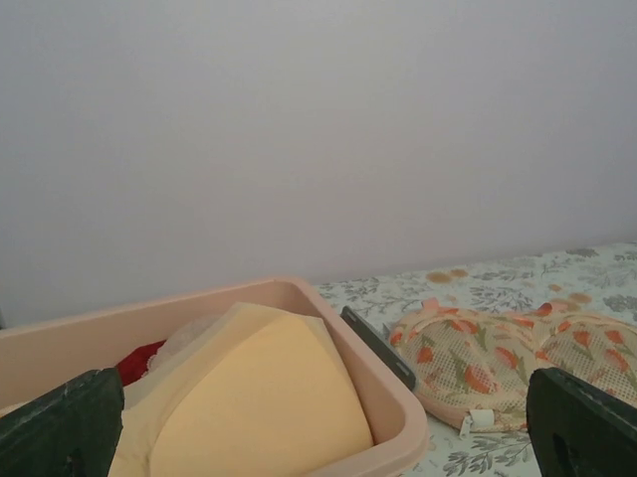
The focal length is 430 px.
Report the depth value at the point at (634,250). Answer in mm.
Answer: ~783 millimeters
Report the depth value at the point at (471,127). Answer in mm.
Answer: ~661 millimeters
Report the depth value at the point at (633,92). Answer in mm.
Answer: ~716 millimeters
